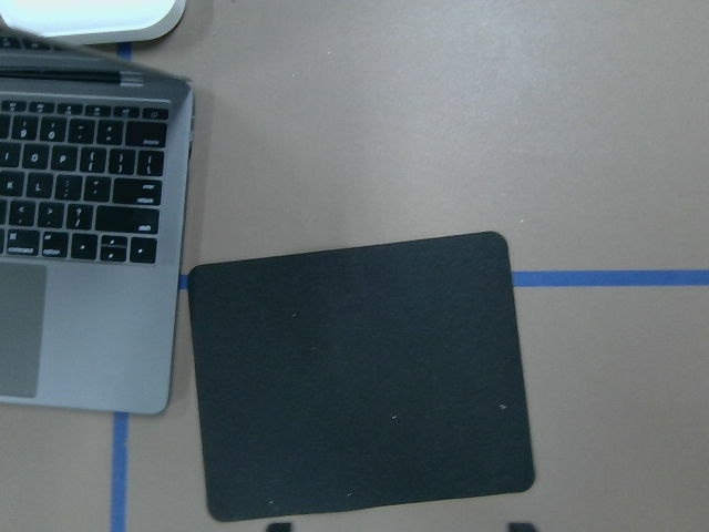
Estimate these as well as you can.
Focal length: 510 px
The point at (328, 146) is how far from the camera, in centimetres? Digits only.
33.4

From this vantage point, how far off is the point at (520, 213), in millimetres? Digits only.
327

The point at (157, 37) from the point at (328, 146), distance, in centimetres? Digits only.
13.4

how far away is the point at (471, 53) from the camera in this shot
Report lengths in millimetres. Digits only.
333

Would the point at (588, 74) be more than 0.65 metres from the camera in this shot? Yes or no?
No.

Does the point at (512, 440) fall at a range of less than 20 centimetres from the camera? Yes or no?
No.

